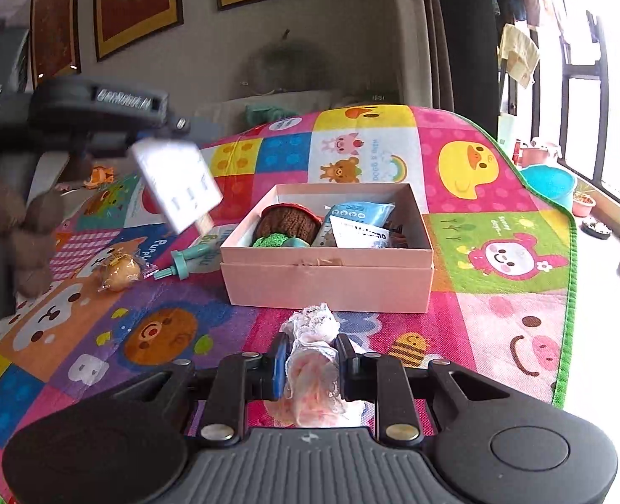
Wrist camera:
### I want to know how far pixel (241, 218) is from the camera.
53.8 centimeters

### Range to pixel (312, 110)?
111.6 centimeters

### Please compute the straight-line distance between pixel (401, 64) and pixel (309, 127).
46.2 centimeters

